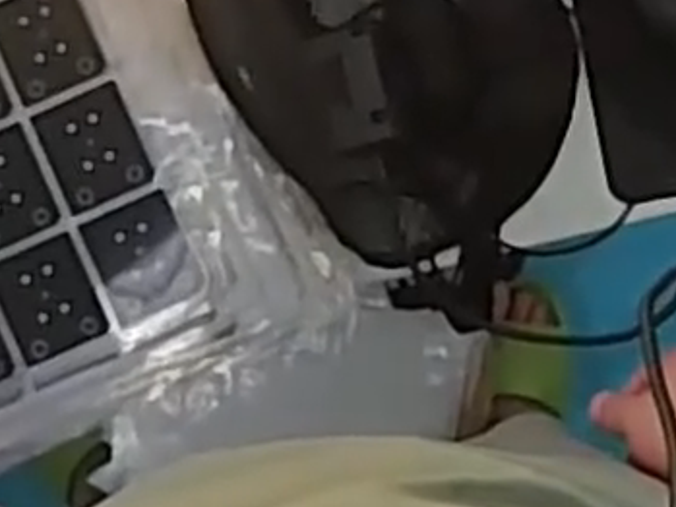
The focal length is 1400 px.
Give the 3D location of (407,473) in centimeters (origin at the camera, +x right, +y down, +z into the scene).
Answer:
(2.6, 8.4, 53.9)

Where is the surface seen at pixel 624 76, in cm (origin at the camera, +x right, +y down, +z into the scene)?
(18.9, -11.7, 93.2)

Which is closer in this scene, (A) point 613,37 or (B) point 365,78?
(B) point 365,78

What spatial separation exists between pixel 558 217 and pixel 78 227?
31.0 centimetres

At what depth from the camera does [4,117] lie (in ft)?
2.686

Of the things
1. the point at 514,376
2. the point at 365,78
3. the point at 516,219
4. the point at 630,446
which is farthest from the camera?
the point at 514,376

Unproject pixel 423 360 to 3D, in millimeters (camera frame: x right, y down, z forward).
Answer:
(69, 87, 1149)

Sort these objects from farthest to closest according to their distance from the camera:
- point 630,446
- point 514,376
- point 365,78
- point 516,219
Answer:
point 514,376 → point 516,219 → point 365,78 → point 630,446

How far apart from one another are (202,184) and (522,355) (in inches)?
23.10

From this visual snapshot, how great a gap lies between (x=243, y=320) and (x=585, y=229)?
0.753 feet

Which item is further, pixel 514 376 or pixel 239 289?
pixel 514 376

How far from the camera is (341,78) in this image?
830 millimetres

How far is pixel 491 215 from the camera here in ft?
2.991

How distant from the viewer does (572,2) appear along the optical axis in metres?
0.922

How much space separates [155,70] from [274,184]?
0.339 feet

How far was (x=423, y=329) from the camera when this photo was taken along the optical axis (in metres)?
1.148

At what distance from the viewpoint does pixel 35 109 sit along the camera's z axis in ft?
2.692

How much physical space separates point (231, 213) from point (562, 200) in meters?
0.220

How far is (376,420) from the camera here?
3.778 feet

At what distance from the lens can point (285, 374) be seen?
1.146 metres

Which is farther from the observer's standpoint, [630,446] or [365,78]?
[365,78]

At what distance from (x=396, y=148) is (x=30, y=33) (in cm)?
24.3

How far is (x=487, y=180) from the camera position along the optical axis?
0.906 meters
